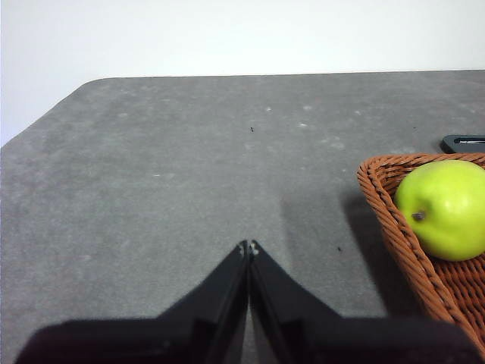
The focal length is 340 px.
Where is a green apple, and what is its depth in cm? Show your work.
Position in the image: (446, 208)
Endpoints: (439, 161), (439, 258)
Apparent span = 258 - 161 = 97 px
True span ~ 7.0 cm
Distance = focal length * true span / apparent span = 340 * 7.0 / 97 = 24.5 cm
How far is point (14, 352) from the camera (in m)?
0.220
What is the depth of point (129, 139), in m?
0.478
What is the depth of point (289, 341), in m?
0.066
